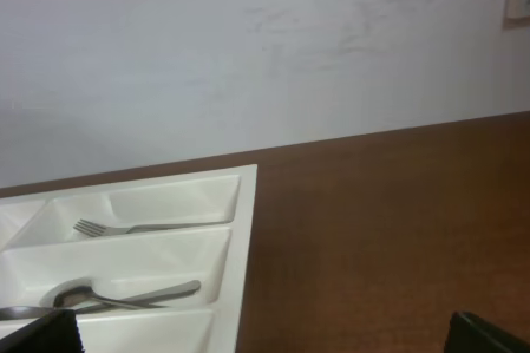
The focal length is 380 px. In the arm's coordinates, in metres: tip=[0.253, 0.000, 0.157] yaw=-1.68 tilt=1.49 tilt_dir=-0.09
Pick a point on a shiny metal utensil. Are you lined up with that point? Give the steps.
Shiny metal utensil: at (87, 227)
Where the gripper would land if lowered vertically: below the picture
Gap right in the picture ≈ -0.250 m
Gap up in the picture ≈ 0.331 m
Picture right, in the arm's axes = (cos(yaw), sin(yaw)) = (cos(-1.68), sin(-1.68)) = (-0.109, -0.994)
Picture up, in the arm's axes = (-sin(yaw), cos(yaw)) = (0.994, -0.109)
Move = gap right * picture right + gap up * picture up = -0.250 * (-0.109, -0.994) + 0.331 * (0.994, -0.109) = (0.356, 0.212) m
Goal = tip + move = (0.253, 0.000) + (0.356, 0.212) = (0.609, 0.212) m
Distance to move = sqrt(0.356^2 + 0.212^2) = 0.414 m
Lined up (within 0.02 m)? 0.414 >= 0.02, so no
